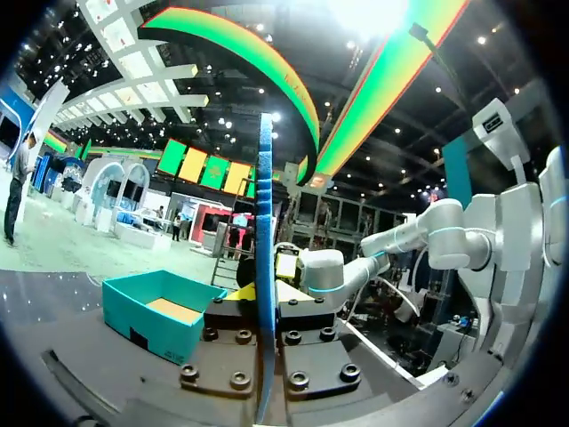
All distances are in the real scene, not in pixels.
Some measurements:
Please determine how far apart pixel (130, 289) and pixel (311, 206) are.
2.25 meters

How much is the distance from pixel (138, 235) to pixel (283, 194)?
5.51 meters

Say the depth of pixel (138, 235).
4.18 meters

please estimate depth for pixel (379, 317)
2.43 meters

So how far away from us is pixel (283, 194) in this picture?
7.58 meters

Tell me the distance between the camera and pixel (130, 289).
0.43 meters

